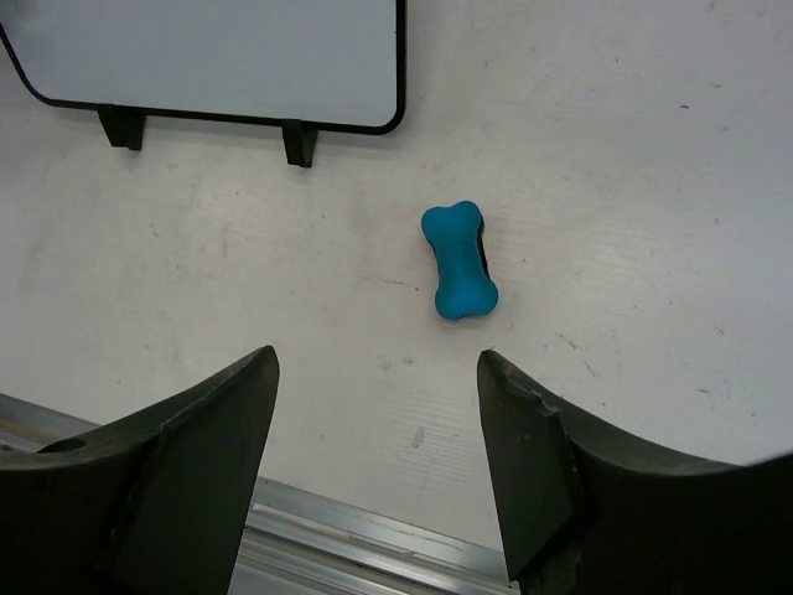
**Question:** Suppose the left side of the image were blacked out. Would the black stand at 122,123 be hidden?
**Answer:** Yes

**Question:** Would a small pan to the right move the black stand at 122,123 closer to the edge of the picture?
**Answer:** Yes

